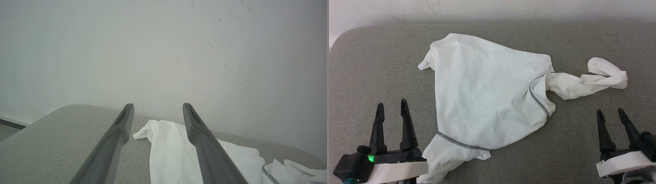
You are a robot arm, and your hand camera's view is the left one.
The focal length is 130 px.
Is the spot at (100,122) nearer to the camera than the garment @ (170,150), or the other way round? garment @ (170,150)
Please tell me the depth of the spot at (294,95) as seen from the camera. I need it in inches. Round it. 21
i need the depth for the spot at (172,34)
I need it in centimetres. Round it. 50
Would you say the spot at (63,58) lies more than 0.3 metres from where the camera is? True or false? True.
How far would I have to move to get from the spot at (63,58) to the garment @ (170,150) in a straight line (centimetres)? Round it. 61
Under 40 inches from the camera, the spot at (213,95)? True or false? True.
